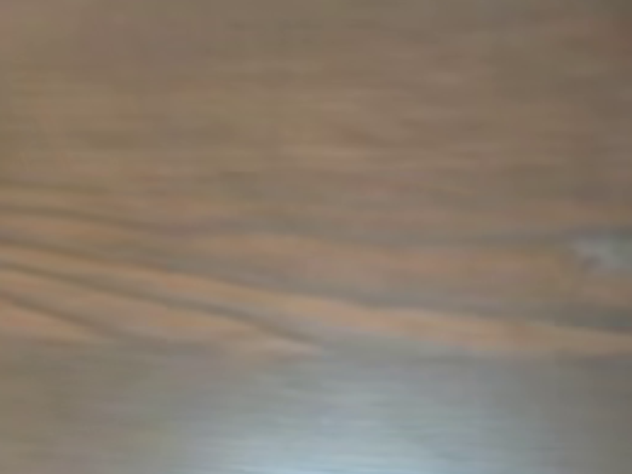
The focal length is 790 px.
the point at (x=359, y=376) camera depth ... 33 cm.
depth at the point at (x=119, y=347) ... 37 cm.
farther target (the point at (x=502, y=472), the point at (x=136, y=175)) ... The point at (x=136, y=175).
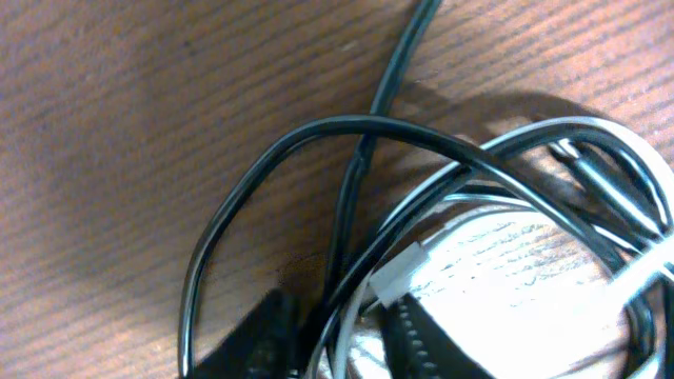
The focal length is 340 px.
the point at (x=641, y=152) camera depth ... 9 cm.
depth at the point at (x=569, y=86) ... 8 cm.
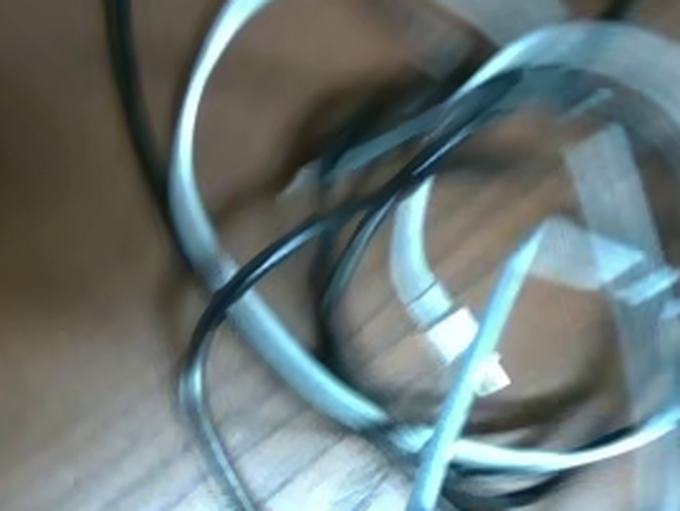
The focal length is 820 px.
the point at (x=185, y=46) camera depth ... 20 cm.
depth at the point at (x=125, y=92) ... 19 cm.
